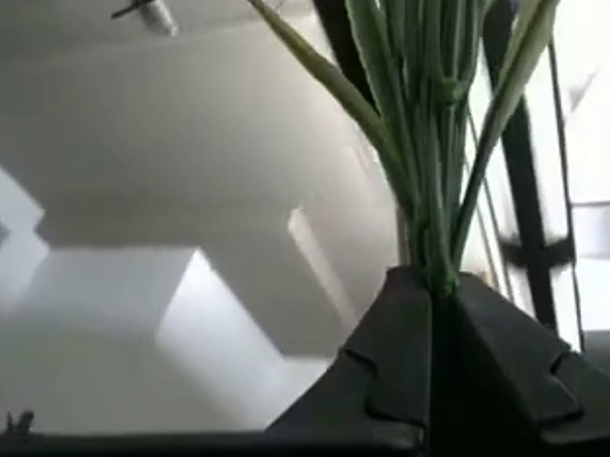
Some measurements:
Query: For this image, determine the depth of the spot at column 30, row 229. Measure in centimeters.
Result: Around 392.5cm.
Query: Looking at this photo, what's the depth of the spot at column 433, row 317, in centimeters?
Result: Estimated at 8.6cm.
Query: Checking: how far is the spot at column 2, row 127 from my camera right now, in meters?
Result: I'd say 3.454m.
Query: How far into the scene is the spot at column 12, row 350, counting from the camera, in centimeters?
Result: It's about 360.4cm away.
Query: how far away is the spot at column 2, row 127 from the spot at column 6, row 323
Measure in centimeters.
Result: 109.0cm or so.
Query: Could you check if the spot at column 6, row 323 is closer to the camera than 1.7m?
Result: No.
